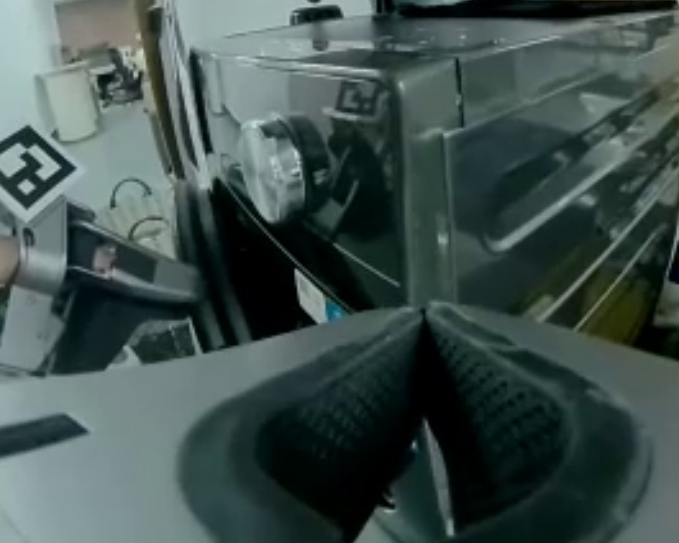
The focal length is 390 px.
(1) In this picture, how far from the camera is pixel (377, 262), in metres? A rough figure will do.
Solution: Roughly 0.19m.
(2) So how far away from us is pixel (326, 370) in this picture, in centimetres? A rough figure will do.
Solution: Roughly 9cm.
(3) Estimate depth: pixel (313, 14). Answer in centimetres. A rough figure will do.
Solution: Roughly 81cm.
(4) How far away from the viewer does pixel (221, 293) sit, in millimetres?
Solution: Roughly 328mm.
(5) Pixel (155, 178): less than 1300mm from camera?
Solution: No.
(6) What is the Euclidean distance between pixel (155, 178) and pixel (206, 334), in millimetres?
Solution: Roughly 2507mm.
